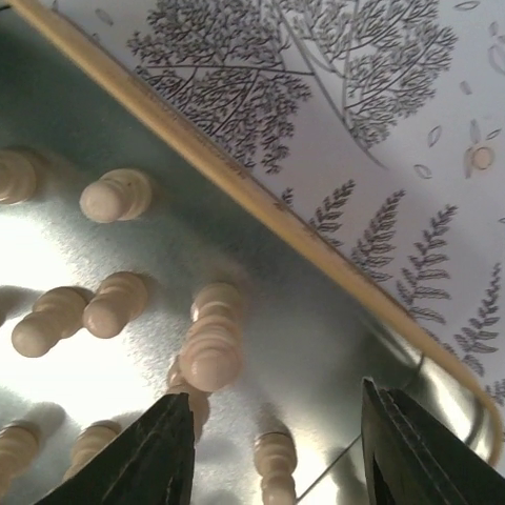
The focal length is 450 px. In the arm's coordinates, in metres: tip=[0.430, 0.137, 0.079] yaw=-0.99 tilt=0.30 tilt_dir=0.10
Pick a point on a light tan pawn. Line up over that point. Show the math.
Light tan pawn: pixel (117, 305)
Spot straight below the gripper: (264, 323)
Offset right in the picture ~ -0.043 m
Offset up in the picture ~ 0.015 m
Picture right, in the arm's axes = (cos(yaw), sin(yaw)) = (cos(-0.99), sin(-0.99)) = (0.549, -0.836)
Picture up, in the arm's axes = (-sin(yaw), cos(yaw)) = (0.836, 0.549)
Move = offset right * picture right + offset up * picture up = -0.043 * (0.549, -0.836) + 0.015 * (0.836, 0.549) = (-0.011, 0.044) m
Target = tip + move = (0.430, 0.137) + (-0.011, 0.044) = (0.419, 0.181) m
Length of the move = sqrt((-0.011)**2 + 0.044**2) = 0.045 m
Already lined up (within 0.02 m)? 0.045 >= 0.02, so no
